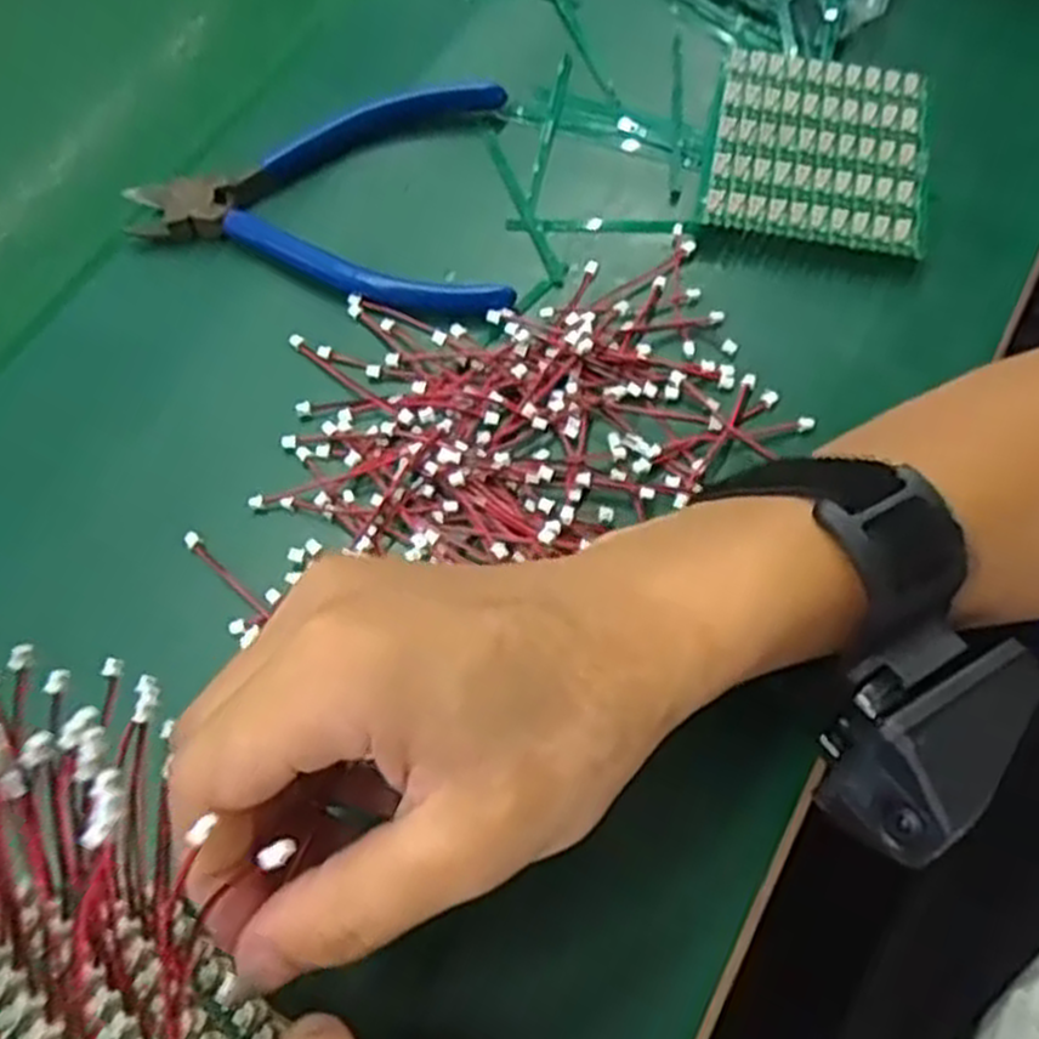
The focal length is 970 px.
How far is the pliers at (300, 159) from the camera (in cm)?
35.9
